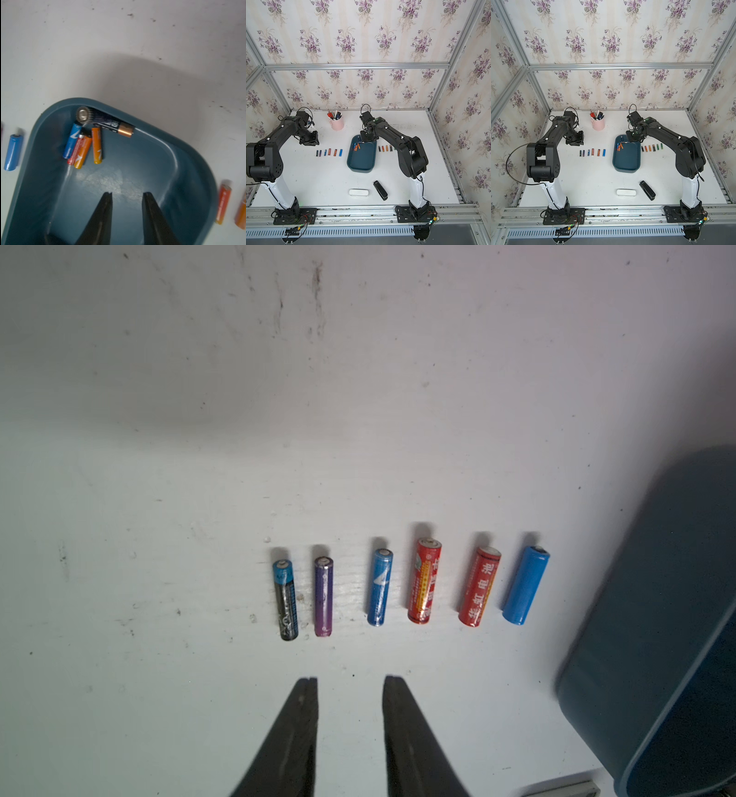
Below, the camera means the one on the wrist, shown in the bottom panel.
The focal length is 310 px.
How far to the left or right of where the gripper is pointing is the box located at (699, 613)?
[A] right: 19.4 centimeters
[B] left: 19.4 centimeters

[A] right: 19.4 centimeters

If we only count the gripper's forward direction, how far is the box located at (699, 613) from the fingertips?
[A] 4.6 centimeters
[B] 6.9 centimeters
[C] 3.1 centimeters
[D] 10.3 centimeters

[B] 6.9 centimeters

